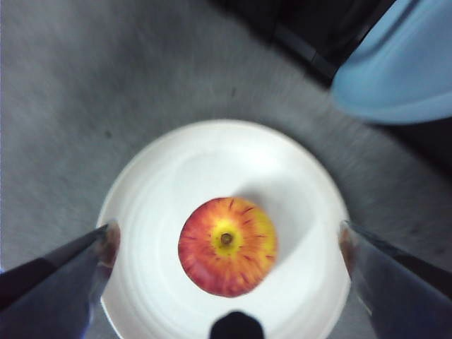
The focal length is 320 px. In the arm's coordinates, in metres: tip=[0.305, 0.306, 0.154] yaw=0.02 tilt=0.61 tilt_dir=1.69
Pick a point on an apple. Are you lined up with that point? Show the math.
Apple: at (226, 244)
Going straight down, the gripper lands at: (238, 235)
Offset right in the image: about -0.007 m
Offset up in the image: about -0.006 m
Image right, in the arm's axes = (cos(yaw), sin(yaw)) = (cos(0.02), sin(0.02)) = (1.000, 0.020)
Image up, in the arm's axes = (-sin(yaw), cos(yaw)) = (-0.020, 1.000)
Move = offset right * image right + offset up * image up = -0.007 * (1.000, 0.020) + (-0.006) * (-0.020, 1.000) = (-0.007, -0.006) m
New position = tip + move = (0.305, 0.306) + (-0.007, -0.006) = (0.298, 0.300) m
Length of the move = sqrt((-0.007)^2 + (-0.006)^2) = 0.009 m
Lined up (within 0.02 m)? 0.009 < 0.02, so yes
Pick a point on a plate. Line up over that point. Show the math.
Plate: at (212, 162)
Going straight down, the gripper lands at: (238, 235)
Offset right in the image: about -0.025 m
Offset up in the image: about 0.064 m
Image right, in the arm's axes = (cos(yaw), sin(yaw)) = (cos(0.02), sin(0.02)) = (1.000, 0.020)
Image up, in the arm's axes = (-sin(yaw), cos(yaw)) = (-0.020, 1.000)
Move = offset right * image right + offset up * image up = -0.025 * (1.000, 0.020) + 0.064 * (-0.020, 1.000) = (-0.026, 0.064) m
New position = tip + move = (0.305, 0.306) + (-0.026, 0.064) = (0.279, 0.370) m
Length of the move = sqrt((-0.026)^2 + 0.064^2) = 0.069 m
Lined up to begin with (within 0.02 m)? 0.069 >= 0.02, so no
